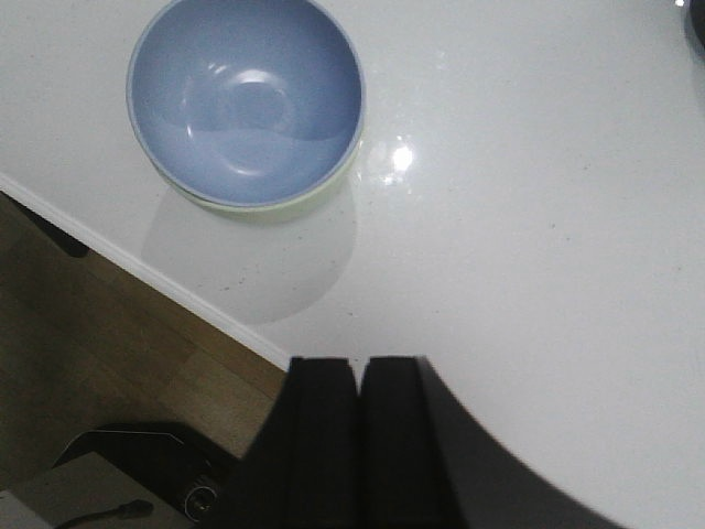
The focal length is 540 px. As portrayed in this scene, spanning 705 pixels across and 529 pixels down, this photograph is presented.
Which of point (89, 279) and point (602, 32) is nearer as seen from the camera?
point (602, 32)

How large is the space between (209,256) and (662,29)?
0.387m

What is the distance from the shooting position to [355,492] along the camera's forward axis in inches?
2.99

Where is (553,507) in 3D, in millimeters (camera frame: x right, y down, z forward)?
(26, 33, 71)

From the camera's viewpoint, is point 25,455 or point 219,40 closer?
point 219,40

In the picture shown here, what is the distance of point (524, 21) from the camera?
43.2 centimetres

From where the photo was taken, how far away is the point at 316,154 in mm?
356

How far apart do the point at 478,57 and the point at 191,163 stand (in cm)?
23.2

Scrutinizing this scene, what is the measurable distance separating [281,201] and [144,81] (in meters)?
0.107

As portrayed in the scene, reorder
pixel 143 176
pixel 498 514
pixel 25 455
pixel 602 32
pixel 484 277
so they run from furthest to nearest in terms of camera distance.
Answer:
1. pixel 25 455
2. pixel 602 32
3. pixel 143 176
4. pixel 484 277
5. pixel 498 514

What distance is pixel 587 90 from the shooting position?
404 mm

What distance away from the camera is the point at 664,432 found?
1.016 feet

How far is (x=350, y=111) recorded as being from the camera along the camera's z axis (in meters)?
0.334

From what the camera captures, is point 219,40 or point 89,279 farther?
point 89,279

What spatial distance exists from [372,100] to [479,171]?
0.095 m

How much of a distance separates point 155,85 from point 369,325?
192 millimetres

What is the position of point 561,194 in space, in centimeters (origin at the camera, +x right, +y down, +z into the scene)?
(14.4, -3.9, 36.9)

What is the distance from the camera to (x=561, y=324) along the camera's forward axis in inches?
13.14

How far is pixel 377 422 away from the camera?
0.303 feet

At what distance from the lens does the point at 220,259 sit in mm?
351

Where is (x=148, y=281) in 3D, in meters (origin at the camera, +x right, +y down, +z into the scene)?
(-0.128, 0.019, 0.347)

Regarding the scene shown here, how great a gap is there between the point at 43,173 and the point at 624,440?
404 millimetres

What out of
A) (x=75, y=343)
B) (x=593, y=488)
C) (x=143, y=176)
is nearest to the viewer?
(x=593, y=488)
